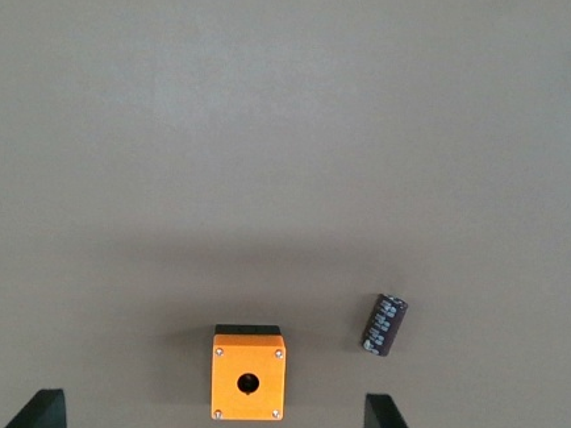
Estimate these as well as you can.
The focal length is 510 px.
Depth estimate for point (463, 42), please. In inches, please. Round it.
21 in
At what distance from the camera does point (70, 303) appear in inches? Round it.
21 in
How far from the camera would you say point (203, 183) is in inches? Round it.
21 in
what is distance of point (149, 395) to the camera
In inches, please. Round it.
22 in
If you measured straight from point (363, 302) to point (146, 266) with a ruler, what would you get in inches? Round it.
9 in
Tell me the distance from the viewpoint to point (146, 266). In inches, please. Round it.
21 in
